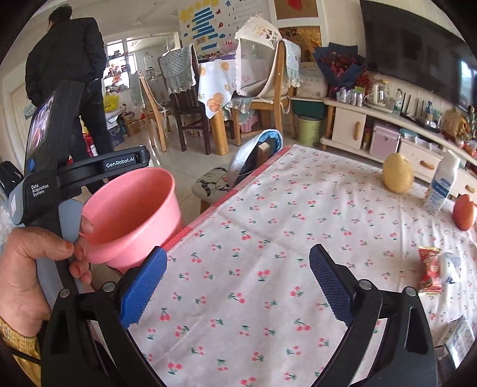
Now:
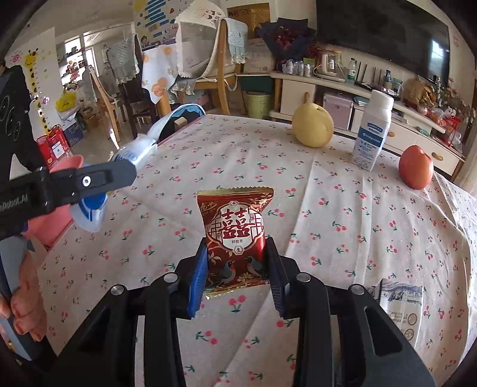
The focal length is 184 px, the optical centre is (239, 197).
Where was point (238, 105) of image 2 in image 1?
[288, 128]
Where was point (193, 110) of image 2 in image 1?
[274, 136]
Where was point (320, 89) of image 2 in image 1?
[370, 119]
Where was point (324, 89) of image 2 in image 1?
[373, 120]
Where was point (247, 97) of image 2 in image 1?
[298, 121]
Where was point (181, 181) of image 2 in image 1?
[305, 220]
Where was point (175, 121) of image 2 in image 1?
[259, 146]
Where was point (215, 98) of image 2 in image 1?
[265, 118]
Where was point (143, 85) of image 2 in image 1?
[199, 98]
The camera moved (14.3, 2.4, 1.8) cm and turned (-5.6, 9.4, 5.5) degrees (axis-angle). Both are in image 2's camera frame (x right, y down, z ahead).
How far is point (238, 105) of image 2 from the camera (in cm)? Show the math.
Same point in image 1: (288, 128)
Lens distortion: too large to triangulate
Estimated depth ≈ 158.6 cm
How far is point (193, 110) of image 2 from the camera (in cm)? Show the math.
Same point in image 1: (274, 136)
Lens distortion: too large to triangulate
Estimated depth ≈ 52.2 cm
